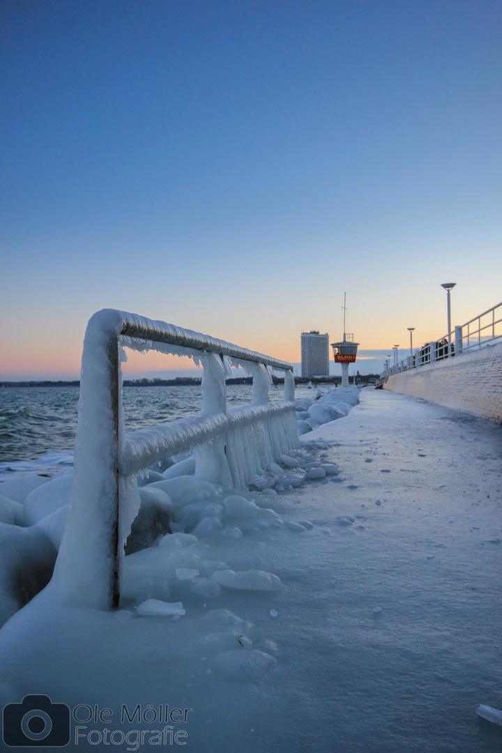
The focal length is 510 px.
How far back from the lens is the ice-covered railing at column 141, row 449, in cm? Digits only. 190
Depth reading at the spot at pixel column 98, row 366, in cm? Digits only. 174
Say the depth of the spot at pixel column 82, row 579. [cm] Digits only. 171
